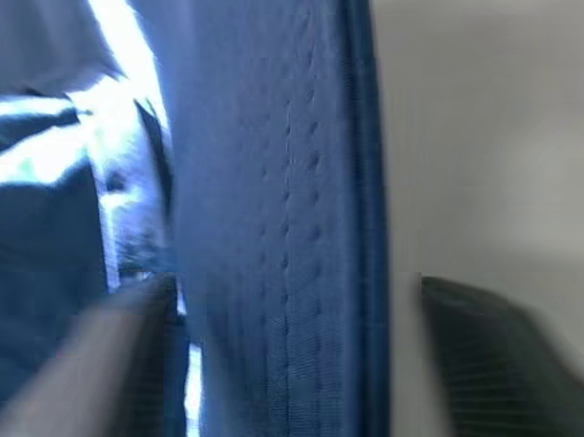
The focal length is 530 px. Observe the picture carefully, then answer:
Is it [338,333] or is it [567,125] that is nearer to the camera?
[338,333]

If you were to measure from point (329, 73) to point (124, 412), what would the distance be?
0.052 m

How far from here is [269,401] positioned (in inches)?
3.26

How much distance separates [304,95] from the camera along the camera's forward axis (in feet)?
0.254

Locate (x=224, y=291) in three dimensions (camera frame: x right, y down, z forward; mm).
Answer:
(-13, 14, 101)

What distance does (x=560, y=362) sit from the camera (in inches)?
2.89

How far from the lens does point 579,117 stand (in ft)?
0.314

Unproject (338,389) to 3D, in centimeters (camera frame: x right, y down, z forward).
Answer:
(0.6, 2.2, 6.7)

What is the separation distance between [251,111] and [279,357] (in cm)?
4.2

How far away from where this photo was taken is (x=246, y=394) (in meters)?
0.091

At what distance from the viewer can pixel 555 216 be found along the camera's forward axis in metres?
0.090

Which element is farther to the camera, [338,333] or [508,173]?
[508,173]

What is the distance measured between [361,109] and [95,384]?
0.048 meters

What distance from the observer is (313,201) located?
0.245 ft

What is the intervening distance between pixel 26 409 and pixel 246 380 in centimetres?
3.9

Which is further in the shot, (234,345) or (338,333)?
(234,345)

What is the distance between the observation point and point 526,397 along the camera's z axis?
0.234 feet

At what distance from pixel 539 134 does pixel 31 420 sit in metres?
0.092

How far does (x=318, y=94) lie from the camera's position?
0.244 ft

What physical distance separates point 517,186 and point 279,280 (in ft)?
0.148

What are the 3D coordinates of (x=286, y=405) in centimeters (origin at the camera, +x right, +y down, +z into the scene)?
(-0.1, 2.8, 7.8)
